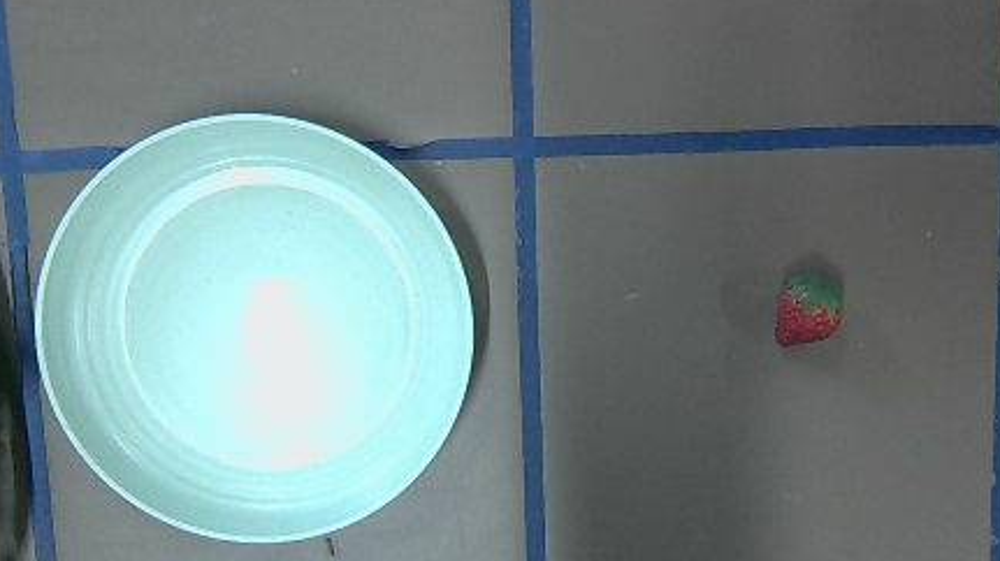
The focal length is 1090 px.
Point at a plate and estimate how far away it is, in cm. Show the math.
Position in the image: (251, 311)
Edges: (99, 174), (409, 484)
Apparent size = sqrt((409 - 99)**2 + (484 - 174)**2) = 438 px
Real size ~ 19.6 cm
Depth = focal length * real size / apparent size = 1090 * 19.6 / 438 = 48.8 cm
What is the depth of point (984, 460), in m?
0.551
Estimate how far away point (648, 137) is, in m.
0.519
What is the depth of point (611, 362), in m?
0.532
